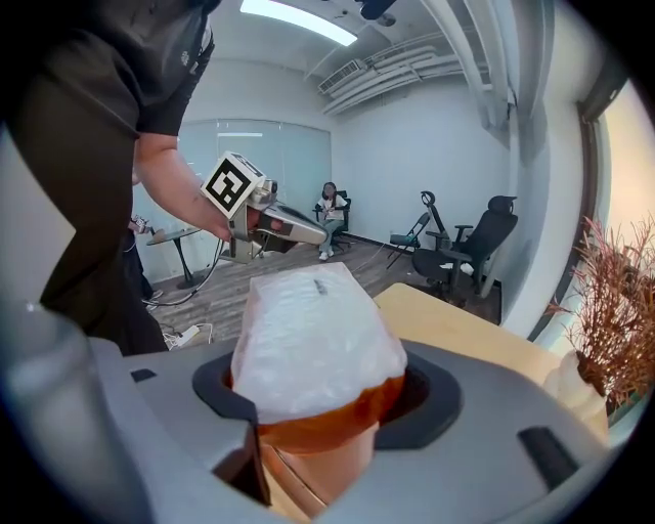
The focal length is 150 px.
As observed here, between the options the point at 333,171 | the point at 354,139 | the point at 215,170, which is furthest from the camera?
the point at 333,171

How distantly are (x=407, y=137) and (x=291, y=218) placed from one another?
2759mm

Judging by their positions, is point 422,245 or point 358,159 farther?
point 358,159

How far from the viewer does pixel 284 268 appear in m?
2.229

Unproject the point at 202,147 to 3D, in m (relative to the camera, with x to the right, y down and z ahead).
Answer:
(-1.955, -1.762, 1.689)

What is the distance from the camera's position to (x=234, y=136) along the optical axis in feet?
6.233

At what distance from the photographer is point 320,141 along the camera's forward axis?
274.9cm

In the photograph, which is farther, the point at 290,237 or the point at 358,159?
the point at 358,159

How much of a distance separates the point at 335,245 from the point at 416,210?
153.3cm

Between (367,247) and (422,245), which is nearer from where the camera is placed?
(422,245)

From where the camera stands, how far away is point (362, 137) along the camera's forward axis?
7.965 feet

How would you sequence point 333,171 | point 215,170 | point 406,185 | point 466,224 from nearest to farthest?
1. point 215,170
2. point 466,224
3. point 406,185
4. point 333,171

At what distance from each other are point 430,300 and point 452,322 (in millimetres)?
81

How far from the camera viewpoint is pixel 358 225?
320.1cm

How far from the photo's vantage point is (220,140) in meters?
1.805

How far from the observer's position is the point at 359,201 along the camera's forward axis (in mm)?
2973

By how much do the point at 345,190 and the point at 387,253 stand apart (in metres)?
1.563

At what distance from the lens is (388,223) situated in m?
2.650

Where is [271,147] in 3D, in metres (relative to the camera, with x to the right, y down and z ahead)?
(-0.993, -2.011, 2.313)

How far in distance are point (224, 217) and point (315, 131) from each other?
3493 mm

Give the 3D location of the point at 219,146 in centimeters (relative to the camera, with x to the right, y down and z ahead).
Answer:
(-172.4, -182.1, 183.9)

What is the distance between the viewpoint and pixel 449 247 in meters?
1.404

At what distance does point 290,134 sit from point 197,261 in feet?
9.206
